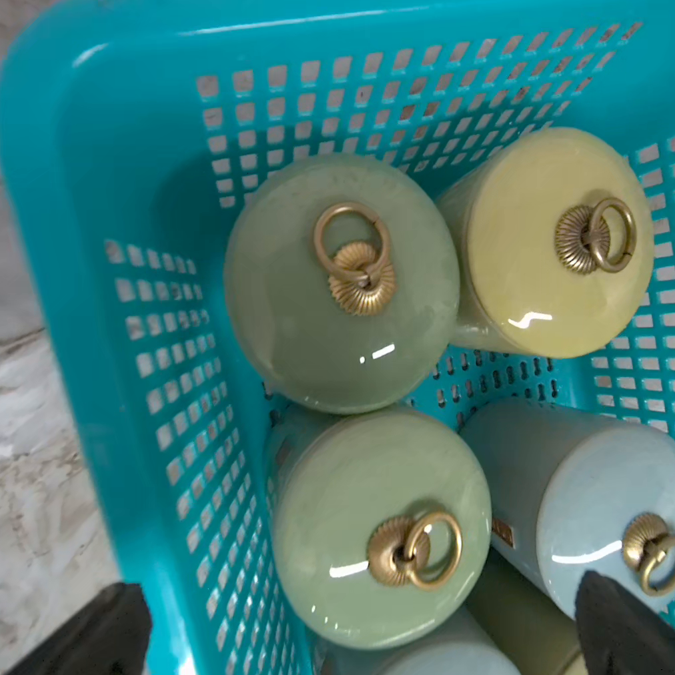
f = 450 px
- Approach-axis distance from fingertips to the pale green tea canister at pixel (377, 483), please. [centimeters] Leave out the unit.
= 5.0
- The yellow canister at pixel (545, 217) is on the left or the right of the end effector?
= right
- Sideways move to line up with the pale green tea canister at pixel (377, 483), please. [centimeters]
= right 0.4
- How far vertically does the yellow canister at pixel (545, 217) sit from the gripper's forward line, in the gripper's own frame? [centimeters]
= up 5.5
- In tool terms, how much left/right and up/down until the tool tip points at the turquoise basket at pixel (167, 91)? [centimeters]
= left 5.5, then up 9.1
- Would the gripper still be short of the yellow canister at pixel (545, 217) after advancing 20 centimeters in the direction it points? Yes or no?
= No
